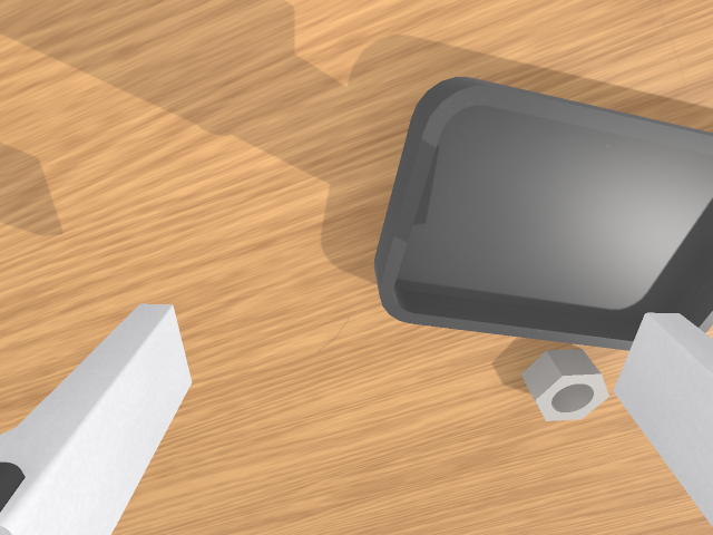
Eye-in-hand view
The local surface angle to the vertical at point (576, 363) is 0°.
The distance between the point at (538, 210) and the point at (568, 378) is 7 cm.
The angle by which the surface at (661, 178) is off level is 0°.
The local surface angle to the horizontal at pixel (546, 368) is 90°.
